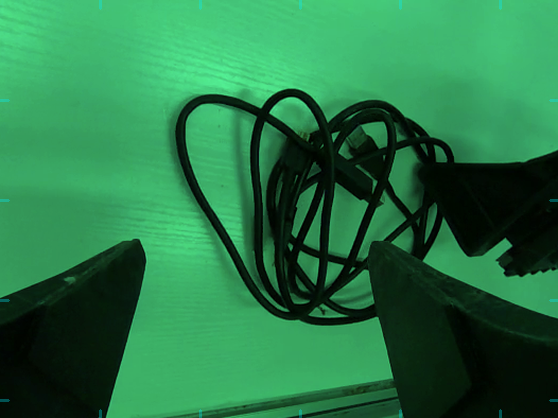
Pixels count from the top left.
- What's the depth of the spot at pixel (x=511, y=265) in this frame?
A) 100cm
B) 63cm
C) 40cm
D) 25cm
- D
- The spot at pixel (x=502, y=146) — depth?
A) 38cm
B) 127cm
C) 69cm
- A
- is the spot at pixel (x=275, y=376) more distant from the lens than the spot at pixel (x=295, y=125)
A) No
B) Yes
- B
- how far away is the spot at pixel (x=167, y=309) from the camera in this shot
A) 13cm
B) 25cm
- B
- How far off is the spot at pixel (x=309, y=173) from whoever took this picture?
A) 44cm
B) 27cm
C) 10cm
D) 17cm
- B
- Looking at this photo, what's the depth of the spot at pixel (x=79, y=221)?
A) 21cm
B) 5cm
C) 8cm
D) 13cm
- A
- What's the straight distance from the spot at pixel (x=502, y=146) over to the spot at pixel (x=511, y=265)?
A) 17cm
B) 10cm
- A
